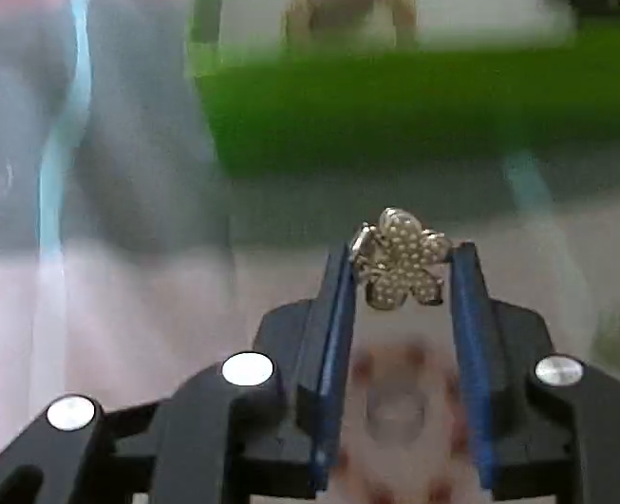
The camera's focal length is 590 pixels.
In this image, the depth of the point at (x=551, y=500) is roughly 18 centimetres.
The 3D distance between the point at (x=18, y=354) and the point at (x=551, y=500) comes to 20 centimetres.
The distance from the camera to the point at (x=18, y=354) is 21 centimetres.
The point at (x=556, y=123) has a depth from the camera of 22 centimetres.
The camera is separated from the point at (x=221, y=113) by 20 centimetres.
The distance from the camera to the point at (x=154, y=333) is 21 centimetres.
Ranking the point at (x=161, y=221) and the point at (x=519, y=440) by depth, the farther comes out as the point at (x=161, y=221).
